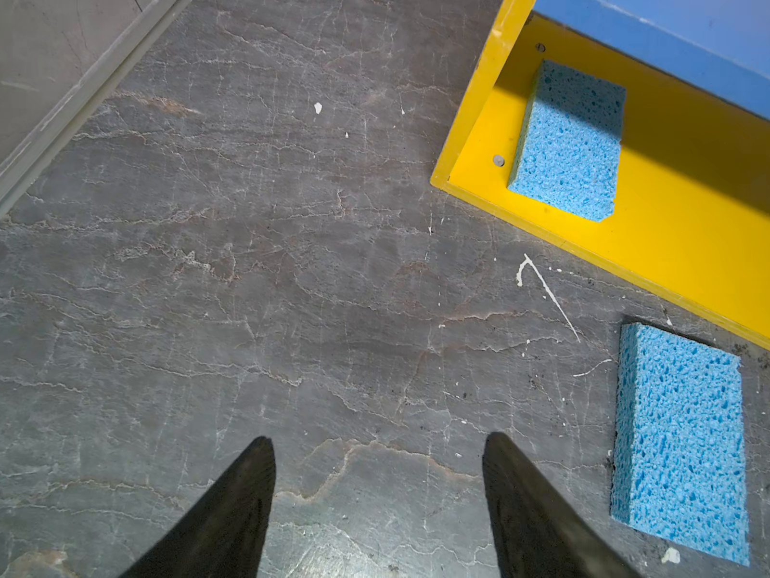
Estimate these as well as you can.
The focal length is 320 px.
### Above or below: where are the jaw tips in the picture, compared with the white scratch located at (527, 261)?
below

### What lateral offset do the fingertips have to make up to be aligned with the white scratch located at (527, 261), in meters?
0.115 m right

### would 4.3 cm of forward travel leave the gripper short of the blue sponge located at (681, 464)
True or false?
true

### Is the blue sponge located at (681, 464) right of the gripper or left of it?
right

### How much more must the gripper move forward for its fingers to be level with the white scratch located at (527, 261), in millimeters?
163 mm

